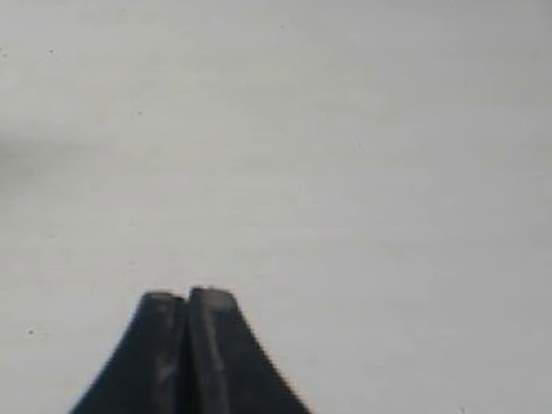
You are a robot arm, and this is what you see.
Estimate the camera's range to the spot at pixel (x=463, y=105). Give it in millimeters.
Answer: 490 millimeters
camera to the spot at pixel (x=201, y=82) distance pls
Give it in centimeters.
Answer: 48.8 centimeters
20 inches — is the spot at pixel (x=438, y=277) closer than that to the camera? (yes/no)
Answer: Yes
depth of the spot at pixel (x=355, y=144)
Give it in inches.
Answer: 17.8 inches
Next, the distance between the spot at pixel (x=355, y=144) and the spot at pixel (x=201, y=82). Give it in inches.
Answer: 4.2 inches
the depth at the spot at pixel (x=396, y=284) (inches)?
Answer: 14.7 inches
